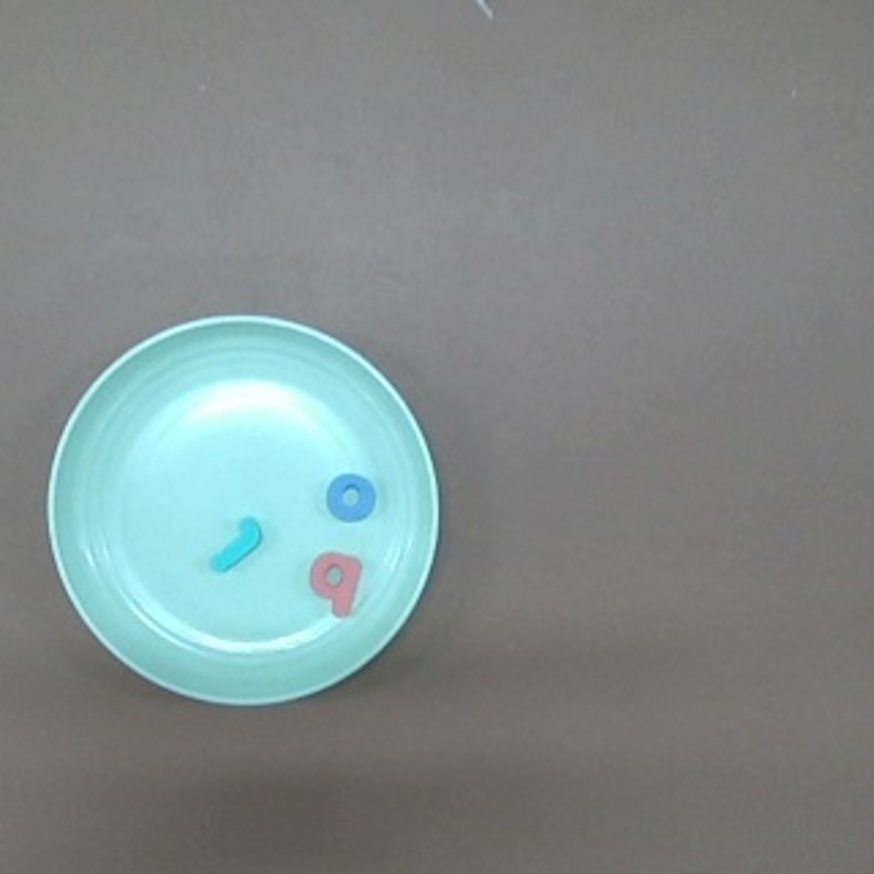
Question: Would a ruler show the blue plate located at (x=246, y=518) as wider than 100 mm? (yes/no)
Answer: Yes.

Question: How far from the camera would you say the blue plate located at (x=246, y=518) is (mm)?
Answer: 552 mm.

